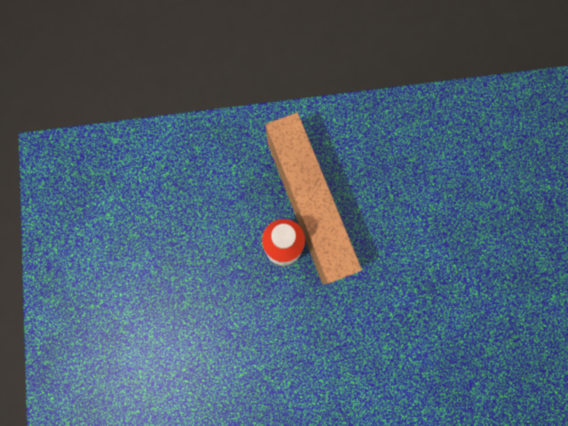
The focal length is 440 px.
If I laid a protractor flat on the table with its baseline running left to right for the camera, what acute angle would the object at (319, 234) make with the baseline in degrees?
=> 69
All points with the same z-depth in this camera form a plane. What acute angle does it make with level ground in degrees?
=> 10
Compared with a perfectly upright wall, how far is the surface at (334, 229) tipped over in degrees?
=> 90
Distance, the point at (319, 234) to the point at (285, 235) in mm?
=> 89
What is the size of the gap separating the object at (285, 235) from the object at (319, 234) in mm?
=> 8
